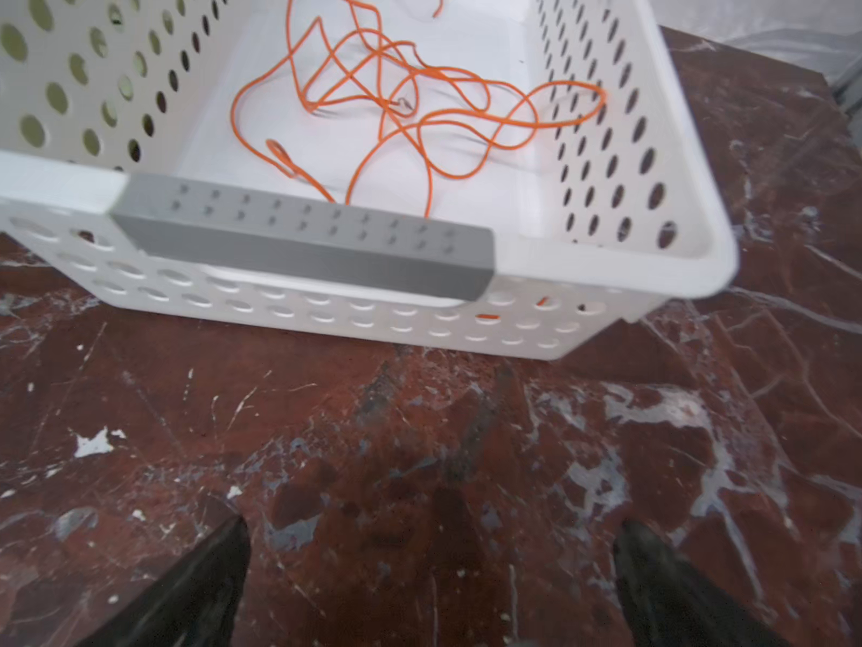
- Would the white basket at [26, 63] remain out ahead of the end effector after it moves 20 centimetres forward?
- No
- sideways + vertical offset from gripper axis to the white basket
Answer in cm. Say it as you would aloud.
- Left twelve centimetres / up ten centimetres
